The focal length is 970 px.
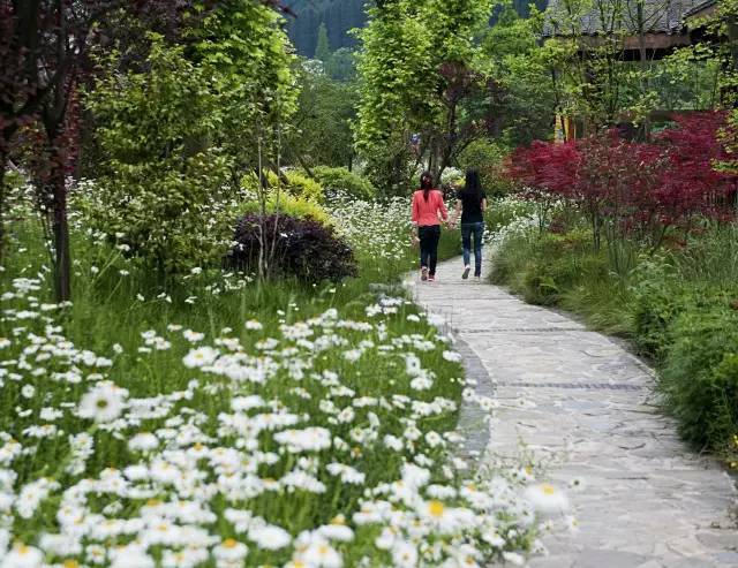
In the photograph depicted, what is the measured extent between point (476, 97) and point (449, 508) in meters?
37.9

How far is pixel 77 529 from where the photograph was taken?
2.95 metres

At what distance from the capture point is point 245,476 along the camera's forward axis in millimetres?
3775

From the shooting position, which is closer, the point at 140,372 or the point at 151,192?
the point at 140,372

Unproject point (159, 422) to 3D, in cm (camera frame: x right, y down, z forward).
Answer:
(-108, 71, 501)

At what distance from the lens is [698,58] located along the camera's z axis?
17547 mm

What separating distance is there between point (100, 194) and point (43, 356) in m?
5.44

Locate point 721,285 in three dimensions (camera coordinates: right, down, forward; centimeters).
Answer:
(351, 1, 967)

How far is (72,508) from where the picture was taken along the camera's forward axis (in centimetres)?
310

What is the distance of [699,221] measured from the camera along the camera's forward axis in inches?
538

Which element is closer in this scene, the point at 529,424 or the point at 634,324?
the point at 529,424

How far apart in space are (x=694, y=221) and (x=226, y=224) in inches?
288

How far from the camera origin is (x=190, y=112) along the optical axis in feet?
31.5

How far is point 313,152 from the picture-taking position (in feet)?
136

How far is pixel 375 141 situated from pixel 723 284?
23.6 metres

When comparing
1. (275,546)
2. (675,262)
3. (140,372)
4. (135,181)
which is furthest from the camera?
(675,262)

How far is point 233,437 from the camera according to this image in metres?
3.96

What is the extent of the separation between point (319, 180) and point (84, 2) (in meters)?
21.7

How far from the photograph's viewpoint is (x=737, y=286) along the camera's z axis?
9.41 meters

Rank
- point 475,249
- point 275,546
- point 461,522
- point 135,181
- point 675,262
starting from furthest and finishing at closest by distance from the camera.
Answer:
point 475,249 → point 675,262 → point 135,181 → point 461,522 → point 275,546

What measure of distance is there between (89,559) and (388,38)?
30.9 m

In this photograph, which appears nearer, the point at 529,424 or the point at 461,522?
the point at 461,522

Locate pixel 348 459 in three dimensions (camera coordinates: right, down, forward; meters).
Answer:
(-0.10, 0.83, 4.60)
